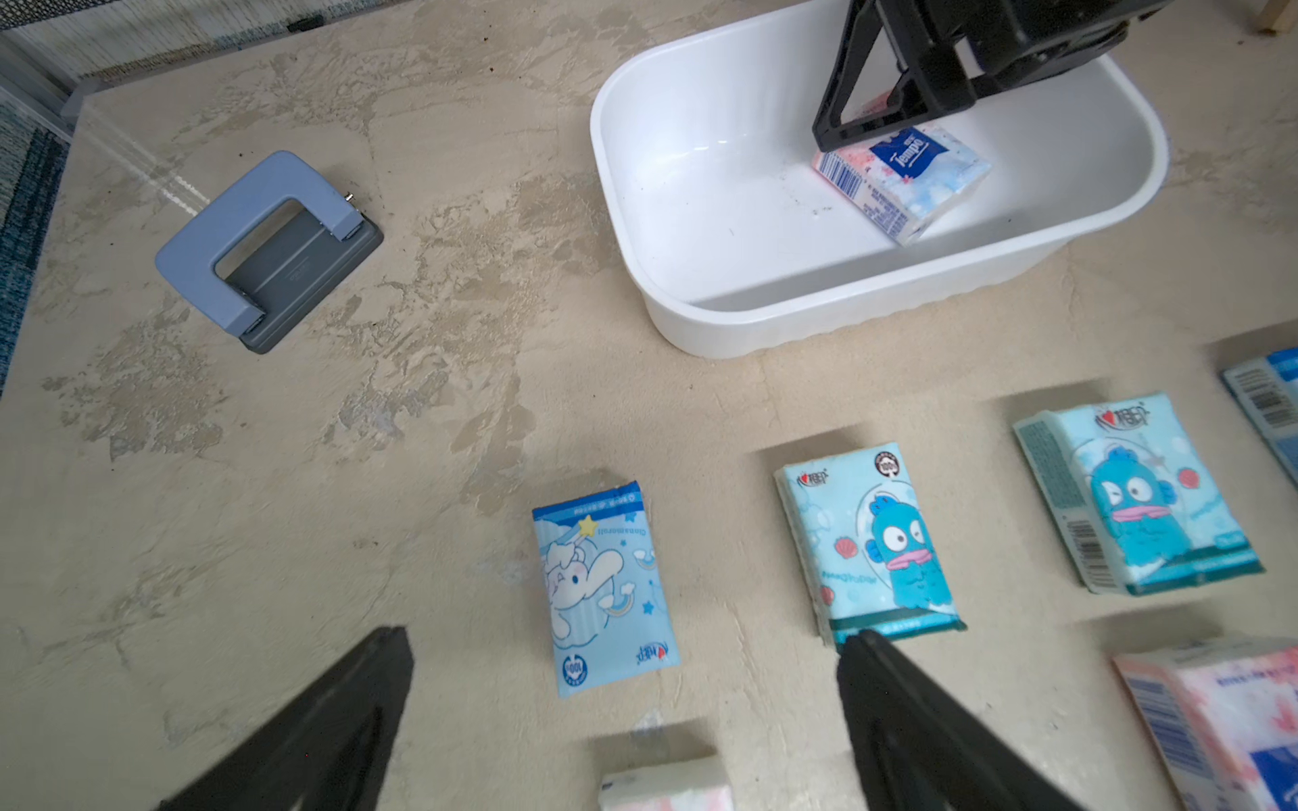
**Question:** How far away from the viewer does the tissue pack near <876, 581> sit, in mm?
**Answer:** Somewhere near 182 mm.

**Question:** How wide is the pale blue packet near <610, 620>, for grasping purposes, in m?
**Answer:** The pale blue packet near <610, 620>: about 0.047 m.

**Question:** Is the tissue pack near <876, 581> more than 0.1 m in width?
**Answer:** No

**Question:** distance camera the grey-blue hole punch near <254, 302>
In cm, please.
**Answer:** Somewhere near 27.6 cm.

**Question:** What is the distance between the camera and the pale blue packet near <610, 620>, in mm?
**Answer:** 186 mm or so.

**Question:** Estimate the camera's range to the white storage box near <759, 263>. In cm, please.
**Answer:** Close to 26.2 cm.

